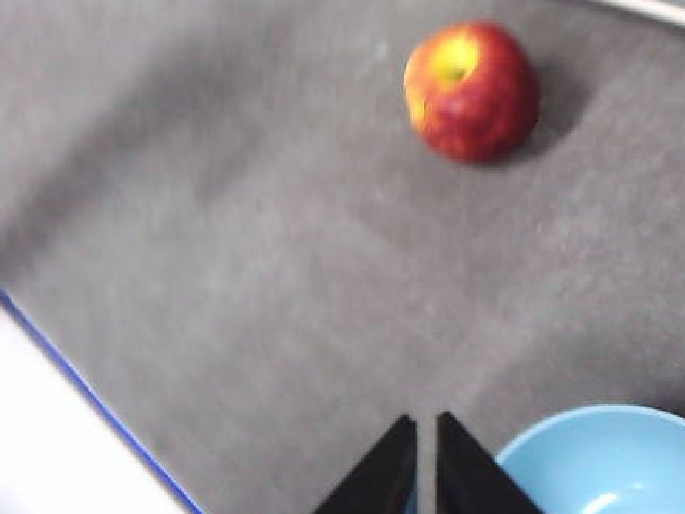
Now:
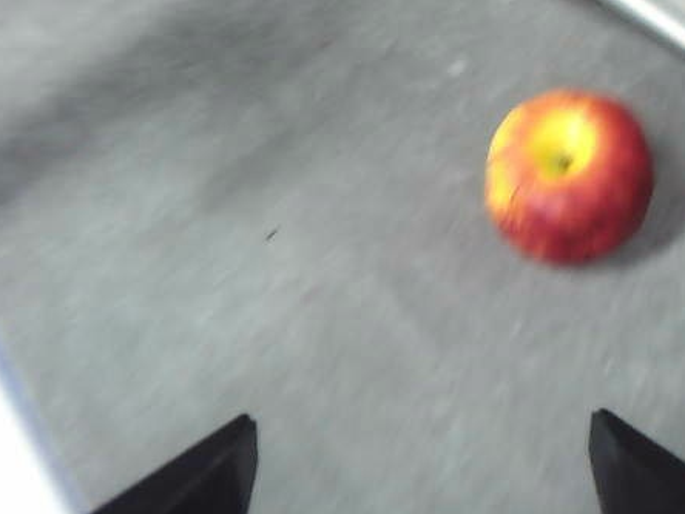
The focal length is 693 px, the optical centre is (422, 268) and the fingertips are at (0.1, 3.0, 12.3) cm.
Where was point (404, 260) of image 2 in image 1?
[367, 196]
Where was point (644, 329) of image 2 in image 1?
[562, 194]
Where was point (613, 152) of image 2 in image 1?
[491, 53]
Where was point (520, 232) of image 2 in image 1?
[440, 135]
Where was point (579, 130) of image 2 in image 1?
[464, 46]
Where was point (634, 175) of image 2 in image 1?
[512, 66]
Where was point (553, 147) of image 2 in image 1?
[449, 65]
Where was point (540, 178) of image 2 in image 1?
[442, 87]
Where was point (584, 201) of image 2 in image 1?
[478, 93]
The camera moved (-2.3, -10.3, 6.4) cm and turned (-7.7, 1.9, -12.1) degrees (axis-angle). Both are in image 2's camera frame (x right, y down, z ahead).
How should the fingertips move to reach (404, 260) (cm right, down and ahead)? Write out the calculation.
In image 1: (367, 196)
Lens distortion: small
Corrected for the turn = (367, 196) rotated by (7.7, -1.9, 12.1) degrees = (369, 87)
Parallax in y = 87 − 260 = -173 px
Pixels from centre = 87 − 268 = -181 px
Depth = (focal length × move down − pixels from centre × move ahead) / parallax = (693 × (-10.3) − (-181) × 6.4) / (-173) = (-7137.9 − (-1158.4)) / (-173) = -5979.5 / (-173) = 34.6 cm
Right of the camera = (x − centre x) × depth / focal length = (404 − 422) × 34.6 / 693 = -0.9 cm
Down from the camera = (y − centre y) × depth / focal length = (260 − 268) × 34.6 / 693 = -0.4 cm
From the fingertips = (right, down, depth) − fingertips = (-0.9, -0.4, 34.6) − (0.1, 3.0, 12.3) = (-1.0, -3.4, 22.3) cm
Between the fingers? no
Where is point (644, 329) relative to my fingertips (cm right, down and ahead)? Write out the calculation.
In image 1: (562, 194)
Lens distortion: small
Corrected for the turn = (562, 194) rotated by (7.7, -1.9, 12.1) degrees = (563, 129)
Parallax in y = 129 − 329 = -200 px
Pixels from centre = 129 − 268 = -139 px
Depth = (focal length × move down − pixels from centre × move ahead) / parallax = (693 × (-10.3) − (-139) × 6.4) / (-200) = (-7137.9 − (-889.6)) / (-200) = -6248.3 / (-200) = 31.2 cm
Right of the camera = (x − centre x) × depth / focal length = (644 − 422) × 31.2 / 693 = 10.0 cm
Down from the camera = (y − centre y) × depth / focal length = (329 − 268) × 31.2 / 693 = 2.7 cm
From the fingertips = (right, down, depth) − fingertips = (10.0, 2.7, 31.2) − (0.1, 3.0, 12.3) = (9.9, -0.3, 18.9) cm
Between the fingers? no
